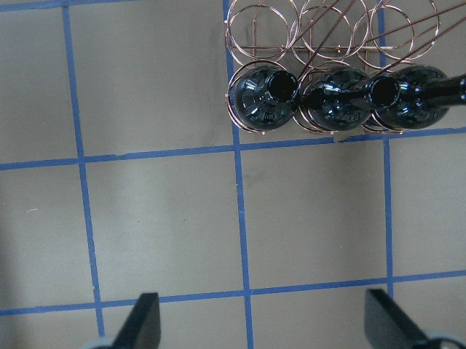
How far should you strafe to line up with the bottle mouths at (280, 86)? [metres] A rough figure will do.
right 0.03 m
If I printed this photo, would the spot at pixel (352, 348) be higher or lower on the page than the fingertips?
lower
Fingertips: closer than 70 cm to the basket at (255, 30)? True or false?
true
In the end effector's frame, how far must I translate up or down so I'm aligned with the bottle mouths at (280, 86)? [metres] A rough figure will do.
up 0.13 m
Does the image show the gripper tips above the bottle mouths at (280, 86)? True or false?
false
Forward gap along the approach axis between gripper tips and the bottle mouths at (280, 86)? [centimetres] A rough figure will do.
around 18 cm
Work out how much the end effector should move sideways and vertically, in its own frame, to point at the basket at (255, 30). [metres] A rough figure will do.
right 0.02 m; up 0.24 m
